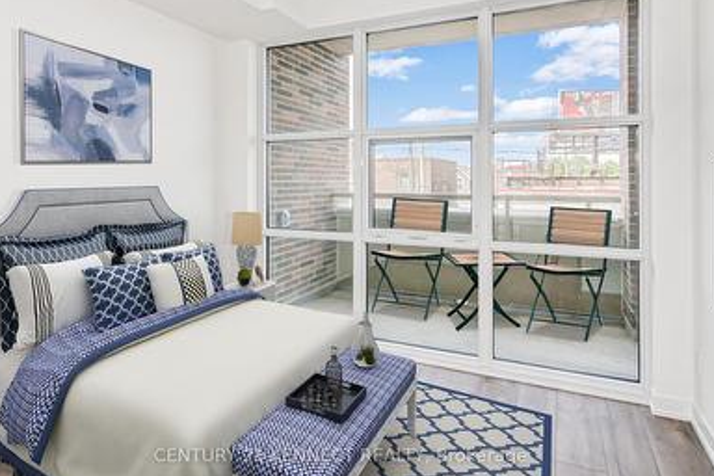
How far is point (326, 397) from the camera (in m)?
1.821
